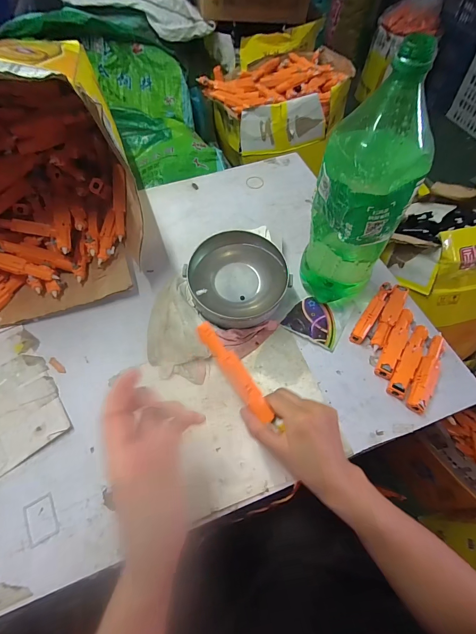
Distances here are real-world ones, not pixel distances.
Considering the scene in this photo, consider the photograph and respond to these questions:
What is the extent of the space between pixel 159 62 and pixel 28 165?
56.1 centimetres

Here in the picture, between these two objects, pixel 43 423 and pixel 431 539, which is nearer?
pixel 431 539

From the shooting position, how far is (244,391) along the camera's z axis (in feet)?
1.076

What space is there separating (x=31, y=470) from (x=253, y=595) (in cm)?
29.6

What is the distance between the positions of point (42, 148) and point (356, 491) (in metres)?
0.648

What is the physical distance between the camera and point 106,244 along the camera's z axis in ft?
1.659

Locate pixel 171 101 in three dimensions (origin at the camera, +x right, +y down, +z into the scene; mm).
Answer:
(-180, -583, 863)

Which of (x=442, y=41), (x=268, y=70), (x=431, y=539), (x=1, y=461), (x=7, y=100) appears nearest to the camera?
(x=431, y=539)

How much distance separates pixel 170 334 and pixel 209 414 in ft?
0.412

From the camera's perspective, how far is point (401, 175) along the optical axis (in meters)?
0.306

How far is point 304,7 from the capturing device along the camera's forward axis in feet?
2.687

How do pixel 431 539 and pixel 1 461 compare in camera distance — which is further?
pixel 1 461

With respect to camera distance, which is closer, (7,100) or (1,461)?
(1,461)

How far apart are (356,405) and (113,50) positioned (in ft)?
3.414

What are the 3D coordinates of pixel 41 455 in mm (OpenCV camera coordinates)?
(-240, 170, 391)

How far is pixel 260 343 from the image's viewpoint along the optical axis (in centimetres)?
47.2

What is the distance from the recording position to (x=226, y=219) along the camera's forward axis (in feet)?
2.003

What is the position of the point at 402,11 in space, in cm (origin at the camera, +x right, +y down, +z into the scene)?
(72.5, -134.7, 140.7)

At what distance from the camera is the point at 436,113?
5.500 feet

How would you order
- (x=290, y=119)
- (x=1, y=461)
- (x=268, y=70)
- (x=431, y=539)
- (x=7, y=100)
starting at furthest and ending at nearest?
(x=268, y=70) > (x=290, y=119) > (x=7, y=100) > (x=1, y=461) > (x=431, y=539)

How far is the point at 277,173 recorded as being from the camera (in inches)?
26.13

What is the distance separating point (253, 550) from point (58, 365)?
35.3cm

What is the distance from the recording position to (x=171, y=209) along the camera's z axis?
618 mm
